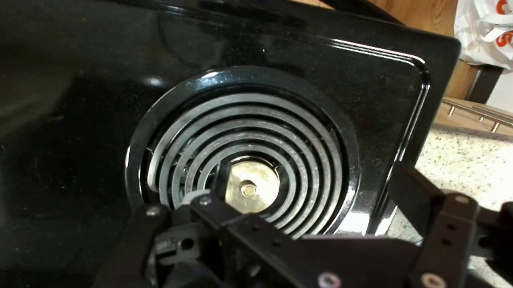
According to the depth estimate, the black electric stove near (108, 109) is 26.3 centimeters from the camera.
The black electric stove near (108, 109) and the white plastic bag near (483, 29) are 121.3 centimeters apart.
